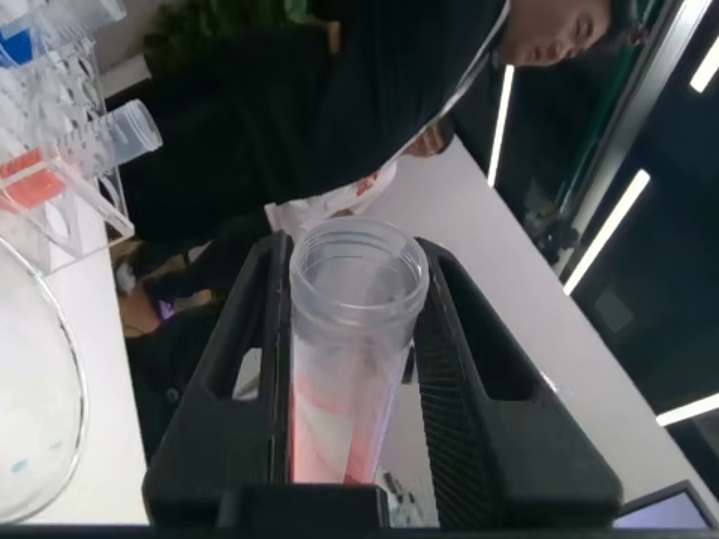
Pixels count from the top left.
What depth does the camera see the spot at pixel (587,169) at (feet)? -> 13.2 feet.
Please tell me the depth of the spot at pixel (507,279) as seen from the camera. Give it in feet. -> 11.4 feet.
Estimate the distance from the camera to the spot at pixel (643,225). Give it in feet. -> 13.1 feet.
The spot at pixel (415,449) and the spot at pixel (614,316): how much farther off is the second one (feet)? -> 5.4 feet.
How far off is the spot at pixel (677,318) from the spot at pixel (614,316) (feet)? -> 1.7 feet.
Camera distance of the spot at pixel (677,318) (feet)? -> 13.0 feet.
